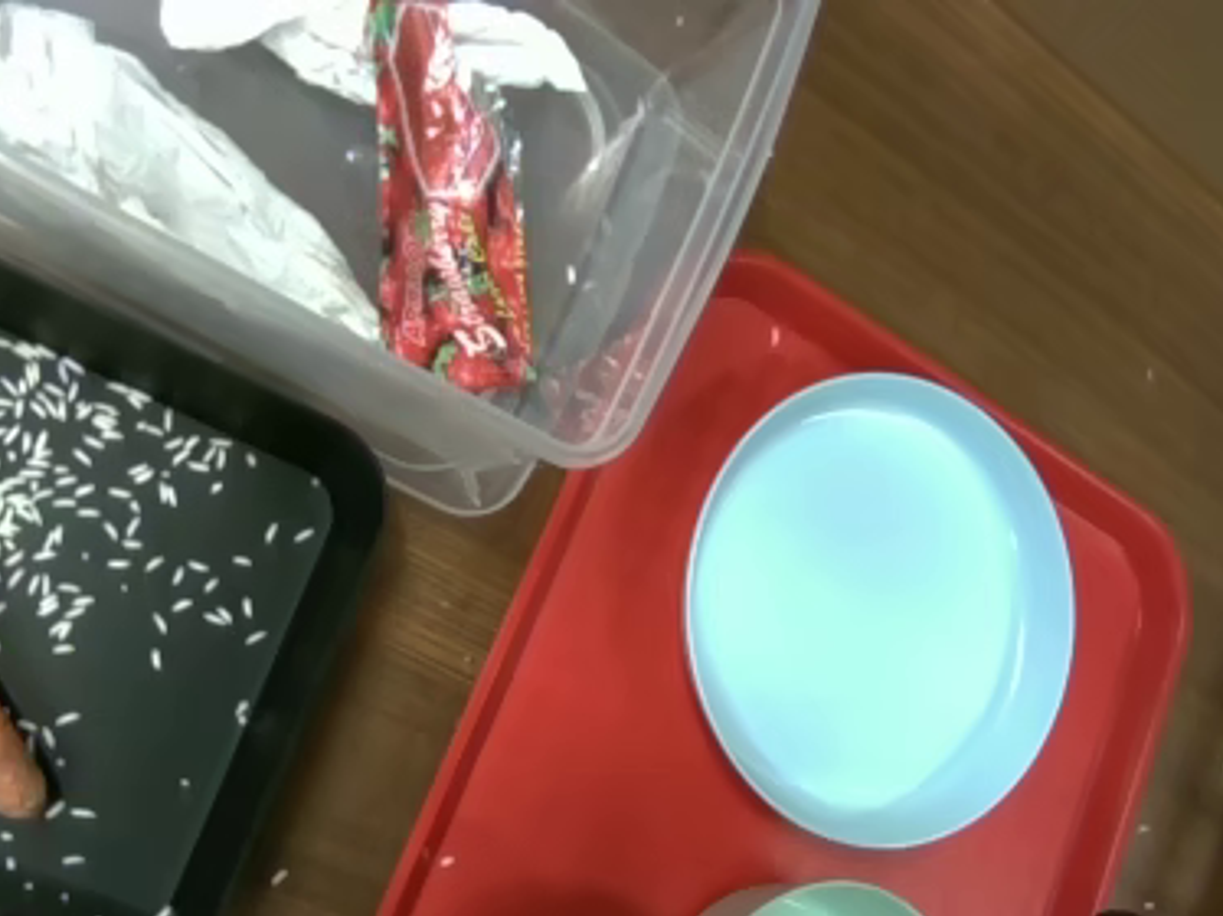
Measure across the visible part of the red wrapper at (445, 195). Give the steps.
Real size ≈ 4.6 cm
Edge pixels: (381, 197), (515, 194)
Apparent size = √((515 − 381)² + (197 − 194)²) = 134 px
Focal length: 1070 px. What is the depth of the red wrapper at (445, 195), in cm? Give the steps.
Distance from the camera = focal length × real size ÷ apparent size = 1070 × 4.6 ÷ 134 = 36.7 cm
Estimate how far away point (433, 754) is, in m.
0.368
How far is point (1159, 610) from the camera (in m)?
0.485
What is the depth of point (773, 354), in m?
0.420
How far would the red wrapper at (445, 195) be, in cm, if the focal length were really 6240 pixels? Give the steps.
Distance from the camera = focal length × real size ÷ apparent size = 6240 × 4.6 ÷ 134 = 214.2 cm
